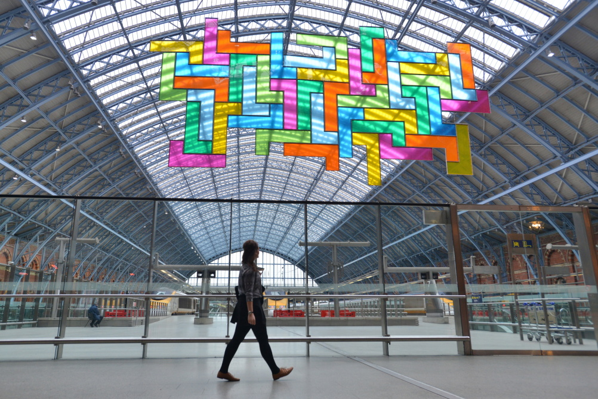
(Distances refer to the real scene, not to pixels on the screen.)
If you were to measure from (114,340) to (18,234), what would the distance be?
2.38 m

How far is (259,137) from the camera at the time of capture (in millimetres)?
10391

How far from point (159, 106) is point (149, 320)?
76.5 ft

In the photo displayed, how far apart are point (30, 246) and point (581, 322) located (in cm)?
991

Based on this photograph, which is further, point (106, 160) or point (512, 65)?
point (106, 160)

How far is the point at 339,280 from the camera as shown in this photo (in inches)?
304

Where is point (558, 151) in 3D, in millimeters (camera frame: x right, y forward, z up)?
(14630, 23531, 2721)

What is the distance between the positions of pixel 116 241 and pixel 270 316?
341cm

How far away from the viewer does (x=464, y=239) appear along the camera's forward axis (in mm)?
9109

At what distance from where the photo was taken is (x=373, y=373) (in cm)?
545

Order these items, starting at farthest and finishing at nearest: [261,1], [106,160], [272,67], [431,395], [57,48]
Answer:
[106,160] > [261,1] > [57,48] > [272,67] > [431,395]

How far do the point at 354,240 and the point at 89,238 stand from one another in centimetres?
492

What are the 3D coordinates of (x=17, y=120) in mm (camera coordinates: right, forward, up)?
(-14704, 21844, 4116)

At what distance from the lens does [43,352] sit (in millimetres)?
7012

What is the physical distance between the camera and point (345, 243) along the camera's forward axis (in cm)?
771

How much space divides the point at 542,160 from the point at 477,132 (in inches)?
164

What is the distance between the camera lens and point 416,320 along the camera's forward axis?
24.7 feet

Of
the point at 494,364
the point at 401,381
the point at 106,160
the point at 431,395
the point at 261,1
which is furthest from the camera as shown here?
the point at 106,160

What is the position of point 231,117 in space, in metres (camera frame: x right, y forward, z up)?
(-1.67, 10.33, 2.02)

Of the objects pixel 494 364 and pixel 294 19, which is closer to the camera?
pixel 494 364

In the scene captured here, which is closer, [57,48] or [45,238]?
[45,238]

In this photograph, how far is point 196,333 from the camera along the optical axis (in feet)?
22.6

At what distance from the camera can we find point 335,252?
7.96m
